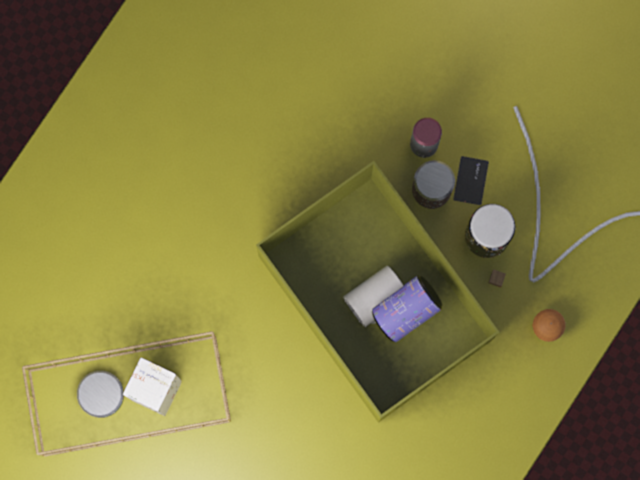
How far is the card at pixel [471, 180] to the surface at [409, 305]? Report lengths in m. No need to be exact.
0.3 meters
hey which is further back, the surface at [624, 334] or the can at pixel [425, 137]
the surface at [624, 334]
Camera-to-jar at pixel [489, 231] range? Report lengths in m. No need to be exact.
3.9 meters
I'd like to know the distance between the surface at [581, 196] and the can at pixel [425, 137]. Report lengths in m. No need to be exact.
0.3 meters
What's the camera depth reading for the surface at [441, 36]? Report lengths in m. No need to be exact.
4.1 meters
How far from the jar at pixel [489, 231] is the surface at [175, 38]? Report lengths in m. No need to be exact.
0.7 meters
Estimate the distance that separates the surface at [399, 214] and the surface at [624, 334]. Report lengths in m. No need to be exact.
1.0 meters
